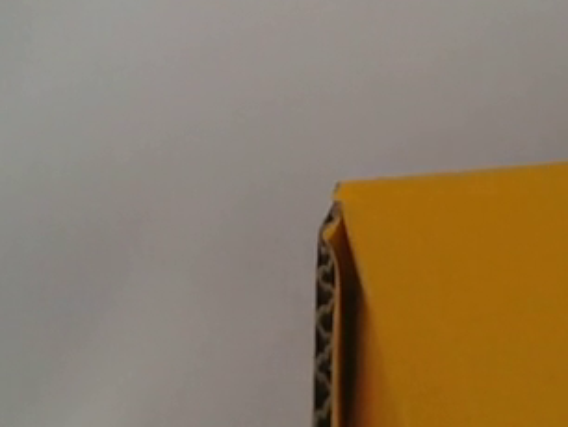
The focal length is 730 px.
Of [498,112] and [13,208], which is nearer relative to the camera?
[498,112]

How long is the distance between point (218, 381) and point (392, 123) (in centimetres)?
9.9

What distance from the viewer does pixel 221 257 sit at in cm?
23.6

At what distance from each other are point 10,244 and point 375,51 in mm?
135

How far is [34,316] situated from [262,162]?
0.298 ft

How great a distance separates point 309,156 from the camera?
0.770 feet

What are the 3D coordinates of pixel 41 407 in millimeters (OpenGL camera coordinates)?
(-79, -64, -241)

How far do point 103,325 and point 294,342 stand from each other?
63 mm

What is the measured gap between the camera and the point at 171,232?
239mm

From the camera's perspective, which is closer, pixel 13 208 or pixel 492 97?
pixel 492 97

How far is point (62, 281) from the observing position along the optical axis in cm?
24.4

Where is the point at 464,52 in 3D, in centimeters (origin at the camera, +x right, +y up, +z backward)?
(5.7, 5.0, -23.0)

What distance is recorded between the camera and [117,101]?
0.247 m

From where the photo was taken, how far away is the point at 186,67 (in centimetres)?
24.4

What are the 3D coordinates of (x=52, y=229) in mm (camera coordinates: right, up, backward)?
(-76, -6, -246)

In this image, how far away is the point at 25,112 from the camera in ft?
0.827

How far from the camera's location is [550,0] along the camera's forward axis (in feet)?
0.745

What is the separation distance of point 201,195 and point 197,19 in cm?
5.7

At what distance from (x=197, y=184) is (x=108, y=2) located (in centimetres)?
6.7

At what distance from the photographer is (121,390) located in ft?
0.777
